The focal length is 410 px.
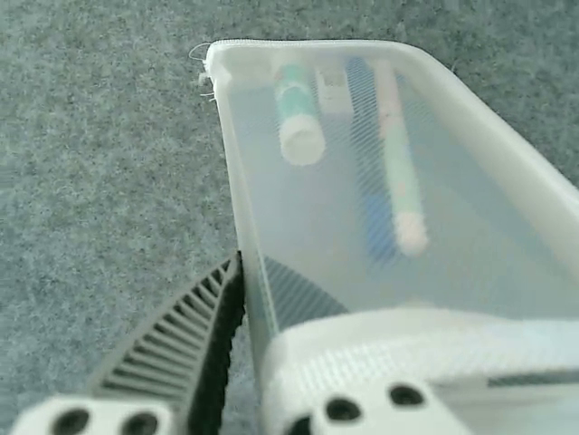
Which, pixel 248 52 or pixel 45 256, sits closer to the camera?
pixel 248 52

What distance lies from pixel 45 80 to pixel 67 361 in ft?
0.551

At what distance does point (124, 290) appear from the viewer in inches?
9.45

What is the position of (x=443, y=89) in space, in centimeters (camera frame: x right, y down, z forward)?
(8.3, -7.0, 21.9)

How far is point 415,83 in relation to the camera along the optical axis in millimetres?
224

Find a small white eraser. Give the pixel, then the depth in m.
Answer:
(332, 91), 0.203 m

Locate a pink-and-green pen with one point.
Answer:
(401, 163)

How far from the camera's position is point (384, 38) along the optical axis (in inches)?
10.19

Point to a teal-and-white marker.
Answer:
(299,108)

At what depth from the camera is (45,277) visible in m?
0.241

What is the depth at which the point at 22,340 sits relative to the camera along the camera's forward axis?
238mm

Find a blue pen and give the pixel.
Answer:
(373, 191)

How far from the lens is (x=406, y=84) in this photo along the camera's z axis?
0.221 m

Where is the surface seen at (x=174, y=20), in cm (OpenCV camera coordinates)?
(-7.0, -12.1, 25.0)

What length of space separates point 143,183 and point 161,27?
0.314ft

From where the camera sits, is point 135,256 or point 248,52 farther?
point 135,256

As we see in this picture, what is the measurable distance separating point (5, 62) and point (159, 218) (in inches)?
5.42

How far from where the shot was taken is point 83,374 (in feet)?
0.776

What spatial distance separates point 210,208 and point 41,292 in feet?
0.361

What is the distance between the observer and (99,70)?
24.7 cm
